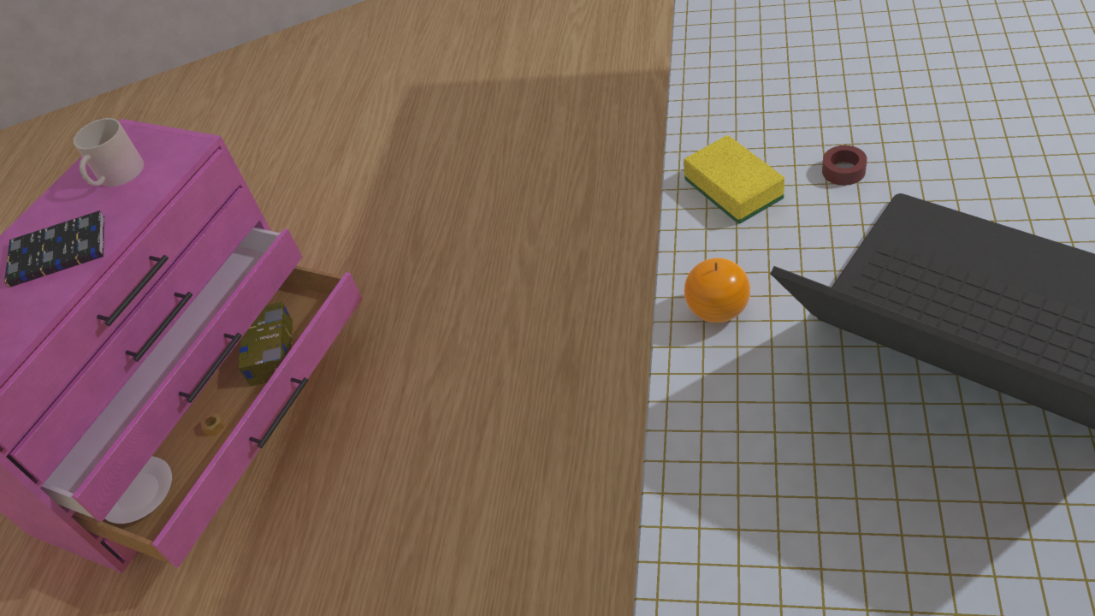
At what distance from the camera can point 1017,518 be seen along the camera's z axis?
2.706 ft

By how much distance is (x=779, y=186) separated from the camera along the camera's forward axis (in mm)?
1104

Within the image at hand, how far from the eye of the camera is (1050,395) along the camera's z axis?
2.608ft

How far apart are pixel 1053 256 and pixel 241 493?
1583mm

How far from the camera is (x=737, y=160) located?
1.130 metres

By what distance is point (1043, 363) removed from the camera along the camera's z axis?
2.974 feet

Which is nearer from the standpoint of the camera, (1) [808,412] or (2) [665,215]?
(1) [808,412]

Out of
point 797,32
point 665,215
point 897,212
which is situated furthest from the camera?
point 797,32

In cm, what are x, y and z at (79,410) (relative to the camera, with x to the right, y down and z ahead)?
(-83.5, 18.2, 170.4)

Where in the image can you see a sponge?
(734, 179)

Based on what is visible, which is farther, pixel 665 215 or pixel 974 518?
pixel 665 215

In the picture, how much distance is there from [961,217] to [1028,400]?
24.1 centimetres

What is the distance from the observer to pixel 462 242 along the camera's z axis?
236.2 centimetres

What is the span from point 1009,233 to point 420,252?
1568 mm

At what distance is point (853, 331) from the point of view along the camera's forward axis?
0.974 metres

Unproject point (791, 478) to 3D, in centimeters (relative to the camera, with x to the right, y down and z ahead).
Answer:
(22.6, 15.8, 88.5)

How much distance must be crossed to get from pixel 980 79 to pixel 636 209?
1183mm

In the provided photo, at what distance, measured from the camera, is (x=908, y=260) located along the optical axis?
101.5cm
